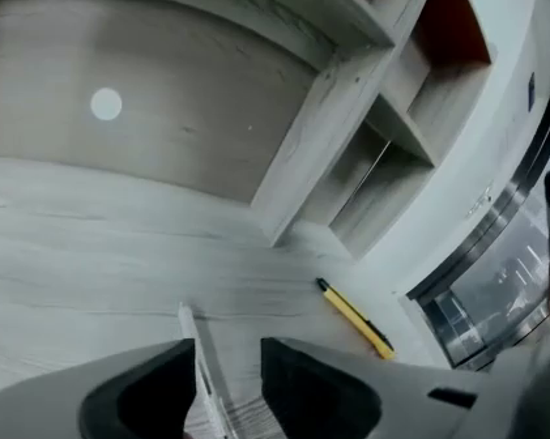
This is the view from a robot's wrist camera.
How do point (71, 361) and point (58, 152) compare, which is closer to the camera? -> Point (71, 361)
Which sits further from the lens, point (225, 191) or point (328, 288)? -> Point (225, 191)
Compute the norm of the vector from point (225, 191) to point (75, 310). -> 31.3 cm
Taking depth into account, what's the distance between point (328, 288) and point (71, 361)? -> 31.3 cm
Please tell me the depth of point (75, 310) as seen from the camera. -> 9.7 cm
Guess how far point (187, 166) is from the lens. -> 32.0 cm
